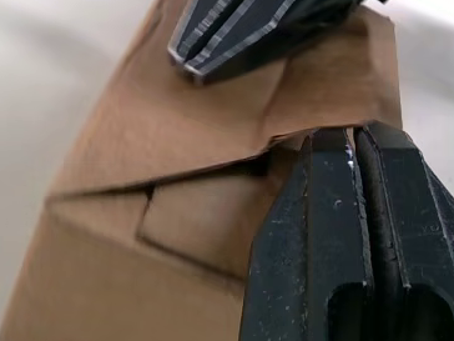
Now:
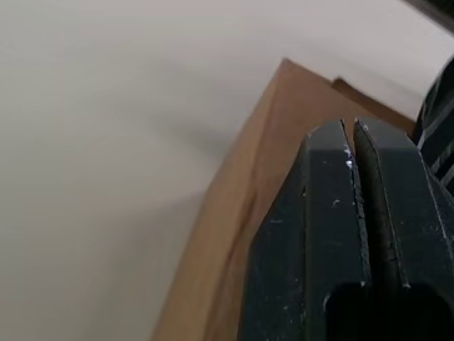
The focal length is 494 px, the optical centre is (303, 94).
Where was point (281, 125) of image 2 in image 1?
out of view
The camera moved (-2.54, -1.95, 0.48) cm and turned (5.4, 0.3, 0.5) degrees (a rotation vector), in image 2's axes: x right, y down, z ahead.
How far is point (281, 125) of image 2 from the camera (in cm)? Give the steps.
Same point in image 1: out of view, so can't triangulate
Depth ≈ 11.2 cm
